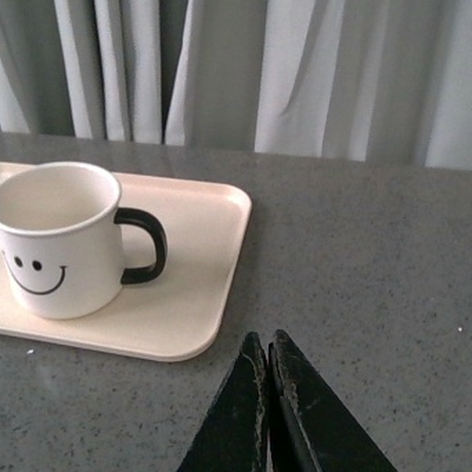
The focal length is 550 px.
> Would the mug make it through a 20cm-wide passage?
yes
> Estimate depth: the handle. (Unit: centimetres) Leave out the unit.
39.2
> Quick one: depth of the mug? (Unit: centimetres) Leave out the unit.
44.1
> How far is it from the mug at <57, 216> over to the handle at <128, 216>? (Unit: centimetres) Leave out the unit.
8.2
